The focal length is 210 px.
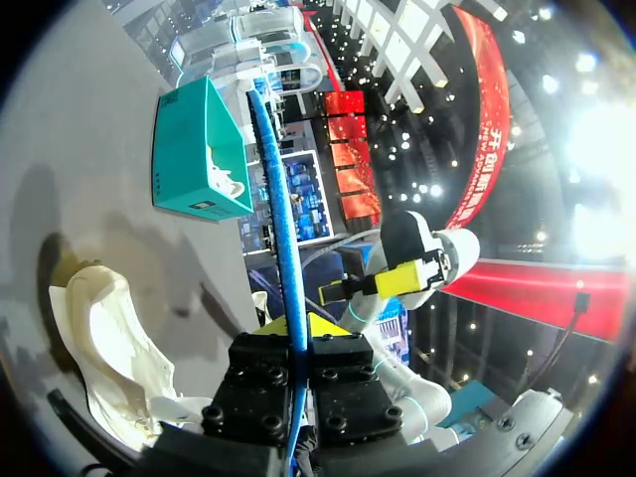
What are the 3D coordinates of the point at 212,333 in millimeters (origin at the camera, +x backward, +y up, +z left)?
(-471, -252, 263)

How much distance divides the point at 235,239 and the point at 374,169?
6.245 m

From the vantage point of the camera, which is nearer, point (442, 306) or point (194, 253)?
point (194, 253)

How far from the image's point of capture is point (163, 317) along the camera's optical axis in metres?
0.301

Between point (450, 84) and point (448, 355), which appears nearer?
point (450, 84)

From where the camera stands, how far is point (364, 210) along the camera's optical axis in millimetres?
6243

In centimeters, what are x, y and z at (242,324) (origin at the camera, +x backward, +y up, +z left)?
(-71.9, -32.6, 26.0)

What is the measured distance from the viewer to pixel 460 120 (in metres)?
3.070

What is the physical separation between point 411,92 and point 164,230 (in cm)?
568.1

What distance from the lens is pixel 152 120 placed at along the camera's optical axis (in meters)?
0.316

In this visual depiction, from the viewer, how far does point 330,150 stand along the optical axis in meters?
6.171

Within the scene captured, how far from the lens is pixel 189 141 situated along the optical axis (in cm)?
33.6

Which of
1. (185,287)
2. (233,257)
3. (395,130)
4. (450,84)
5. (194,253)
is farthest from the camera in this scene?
(395,130)

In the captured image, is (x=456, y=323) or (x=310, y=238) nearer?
(x=456, y=323)

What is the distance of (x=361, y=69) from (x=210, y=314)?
802.8 centimetres

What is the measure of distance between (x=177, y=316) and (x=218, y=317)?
0.201m

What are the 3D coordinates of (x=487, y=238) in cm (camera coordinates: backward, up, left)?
(-315.2, 0.4, -355.0)

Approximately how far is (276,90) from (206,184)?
5768 millimetres

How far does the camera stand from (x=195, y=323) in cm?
40.8

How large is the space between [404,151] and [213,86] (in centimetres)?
581.5

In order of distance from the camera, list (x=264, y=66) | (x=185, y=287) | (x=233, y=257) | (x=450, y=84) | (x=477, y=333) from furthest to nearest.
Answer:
(x=264, y=66), (x=477, y=333), (x=450, y=84), (x=233, y=257), (x=185, y=287)

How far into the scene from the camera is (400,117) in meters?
4.808

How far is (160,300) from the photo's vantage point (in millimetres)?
308
